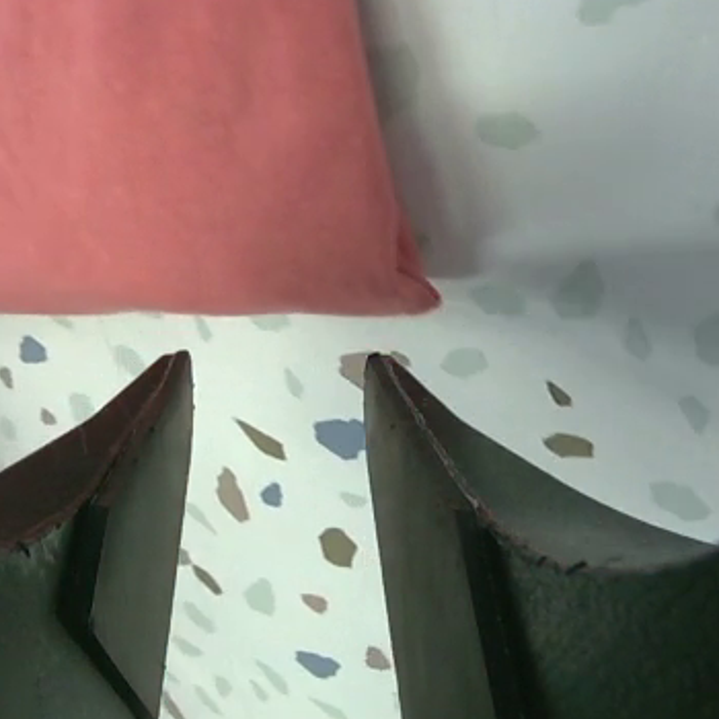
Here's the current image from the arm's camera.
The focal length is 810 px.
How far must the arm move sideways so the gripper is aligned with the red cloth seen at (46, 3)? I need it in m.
0.052 m to the left
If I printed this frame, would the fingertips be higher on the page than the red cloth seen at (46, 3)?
no
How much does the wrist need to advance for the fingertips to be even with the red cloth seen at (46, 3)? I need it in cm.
8.0 cm
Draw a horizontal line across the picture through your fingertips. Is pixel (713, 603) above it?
no
